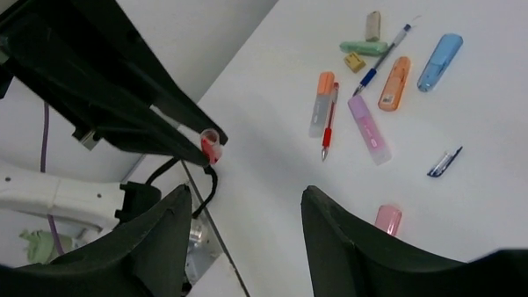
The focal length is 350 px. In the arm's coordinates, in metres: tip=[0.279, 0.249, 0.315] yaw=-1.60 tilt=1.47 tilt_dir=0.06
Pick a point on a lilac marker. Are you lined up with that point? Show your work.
Lilac marker: at (379, 149)
Going straight down, the gripper lands at: (451, 292)
Error right in the picture: about -0.033 m
Error up in the picture: about 0.181 m
Picture right, in the arm's axes = (cos(yaw), sin(yaw)) = (cos(-1.60), sin(-1.60)) = (-0.029, -1.000)
Picture up, in the arm's axes = (-sin(yaw), cos(yaw)) = (1.000, -0.029)
Move = error right * picture right + error up * picture up = -0.033 * (-0.029, -1.000) + 0.181 * (1.000, -0.029) = (0.182, 0.028) m
New position = tip + move = (0.279, 0.249) + (0.182, 0.028) = (0.461, 0.277) m
Length of the move = sqrt(0.182^2 + 0.028^2) = 0.184 m
Lined up (within 0.02 m)? 0.184 >= 0.02, so no
